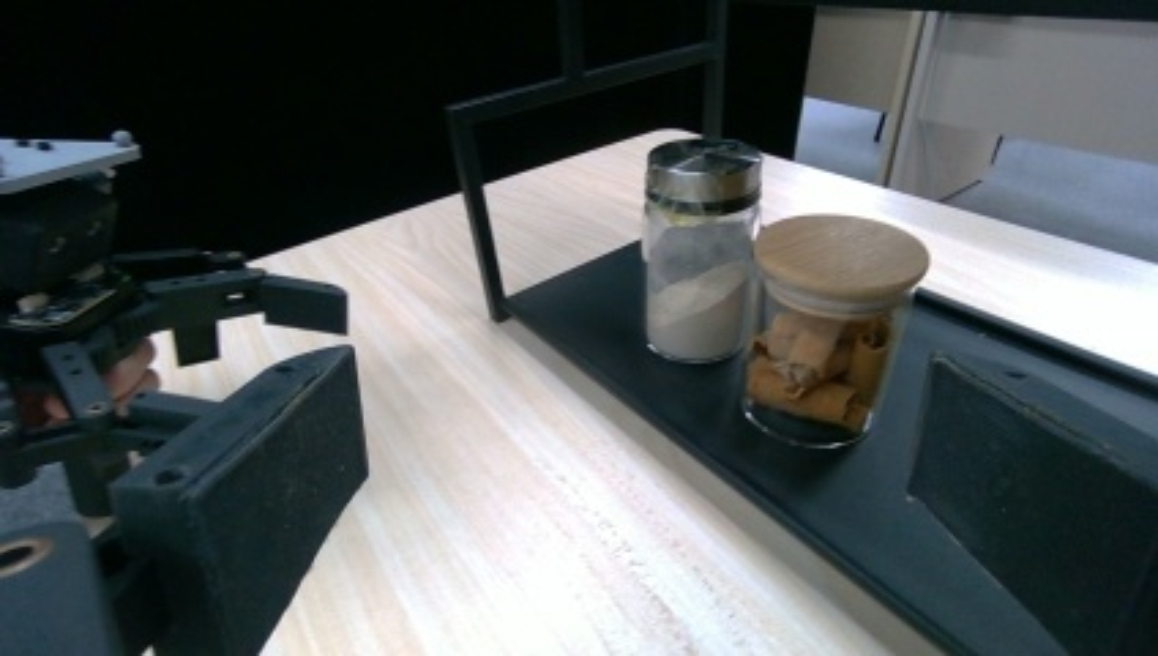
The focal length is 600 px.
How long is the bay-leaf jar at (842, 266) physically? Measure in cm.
11.9 centimetres, roughly.
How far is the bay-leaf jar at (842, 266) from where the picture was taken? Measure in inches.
10.4 inches, roughly.
